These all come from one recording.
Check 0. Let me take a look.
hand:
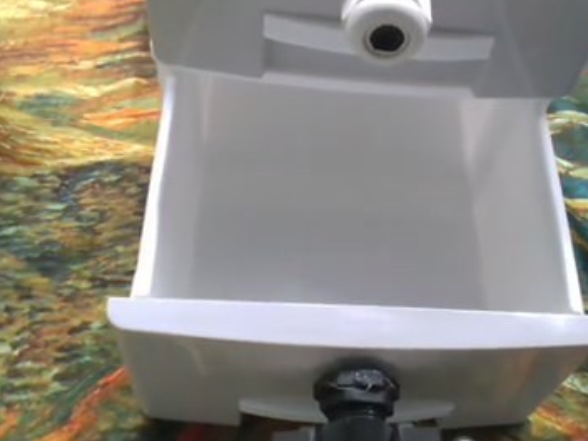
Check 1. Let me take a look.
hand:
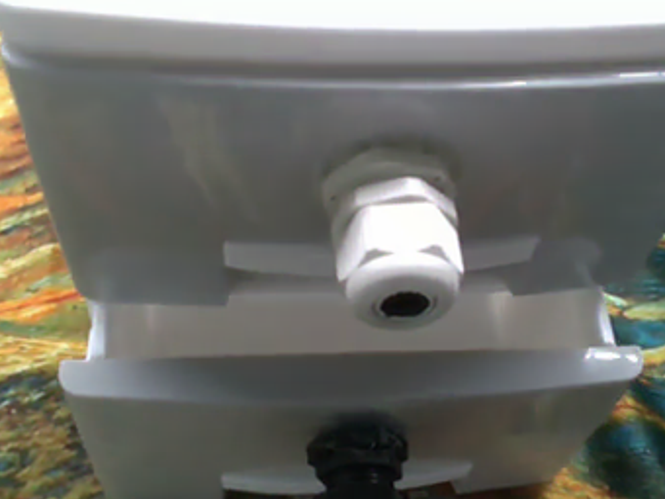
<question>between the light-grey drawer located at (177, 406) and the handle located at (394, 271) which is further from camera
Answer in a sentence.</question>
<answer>Of the light-grey drawer located at (177, 406) and the handle located at (394, 271), the more remote from the camera is the light-grey drawer.</answer>
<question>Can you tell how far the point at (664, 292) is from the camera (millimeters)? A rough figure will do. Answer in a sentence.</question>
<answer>The point at (664, 292) lies at roughly 385 millimeters from the camera.</answer>
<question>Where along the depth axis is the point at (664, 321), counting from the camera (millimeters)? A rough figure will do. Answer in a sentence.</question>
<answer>The distance between the lens and the point at (664, 321) is 376 millimeters.</answer>
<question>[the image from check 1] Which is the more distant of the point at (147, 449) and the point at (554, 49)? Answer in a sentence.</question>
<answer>As for the point at (147, 449) and the point at (554, 49), the farther away is the point at (147, 449).</answer>
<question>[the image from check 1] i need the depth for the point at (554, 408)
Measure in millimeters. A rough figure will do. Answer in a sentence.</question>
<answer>The point at (554, 408) lies at roughly 227 millimeters from the camera.</answer>
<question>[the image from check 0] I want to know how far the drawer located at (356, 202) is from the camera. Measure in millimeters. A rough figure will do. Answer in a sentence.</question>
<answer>The estimated depth of the drawer located at (356, 202) from the camera is 373 millimeters.</answer>
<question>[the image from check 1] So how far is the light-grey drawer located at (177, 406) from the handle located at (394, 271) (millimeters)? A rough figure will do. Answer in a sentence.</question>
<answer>The light-grey drawer located at (177, 406) and the handle located at (394, 271) are 68 millimeters apart.</answer>
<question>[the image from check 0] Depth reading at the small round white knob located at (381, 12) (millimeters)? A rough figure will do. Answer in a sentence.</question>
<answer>The small round white knob located at (381, 12) sits 220 millimeters from the camera.</answer>
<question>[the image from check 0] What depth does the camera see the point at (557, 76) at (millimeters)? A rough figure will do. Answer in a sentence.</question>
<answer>The z-distance from the camera to the point at (557, 76) is 284 millimeters.</answer>
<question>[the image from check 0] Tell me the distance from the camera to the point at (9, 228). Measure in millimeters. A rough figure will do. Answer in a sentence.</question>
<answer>The depth of the point at (9, 228) is 365 millimeters.</answer>
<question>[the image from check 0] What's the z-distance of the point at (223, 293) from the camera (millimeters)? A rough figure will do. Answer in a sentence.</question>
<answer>Relative to the camera, the point at (223, 293) sits at a depth of 345 millimeters.</answer>
